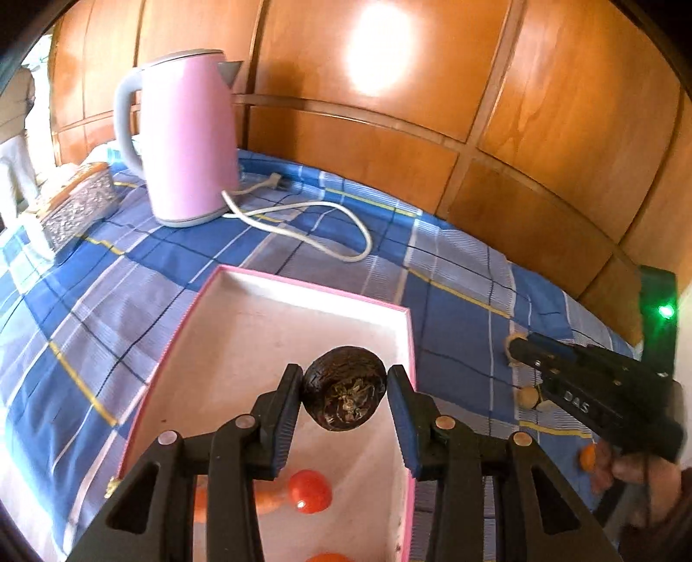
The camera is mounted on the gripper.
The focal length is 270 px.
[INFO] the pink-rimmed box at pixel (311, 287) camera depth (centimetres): 24.2
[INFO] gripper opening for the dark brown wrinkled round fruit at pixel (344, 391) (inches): 1.6
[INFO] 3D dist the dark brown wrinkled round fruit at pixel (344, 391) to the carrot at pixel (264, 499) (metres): 0.101
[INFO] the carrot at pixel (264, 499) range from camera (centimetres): 12.6
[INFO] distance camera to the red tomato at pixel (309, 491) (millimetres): 132
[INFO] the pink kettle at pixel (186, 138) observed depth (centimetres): 23.3
